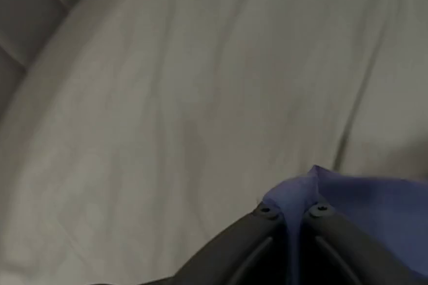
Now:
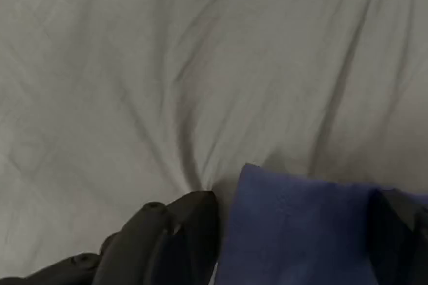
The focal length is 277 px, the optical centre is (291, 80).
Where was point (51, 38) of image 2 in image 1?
[96, 243]
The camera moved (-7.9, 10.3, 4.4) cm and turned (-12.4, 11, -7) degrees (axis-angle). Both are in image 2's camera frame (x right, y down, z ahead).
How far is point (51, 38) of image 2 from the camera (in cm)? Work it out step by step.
Match in image 1: (96, 243)
Lens distortion: too large to triangulate
Depth by eye ≈ 11.5 cm
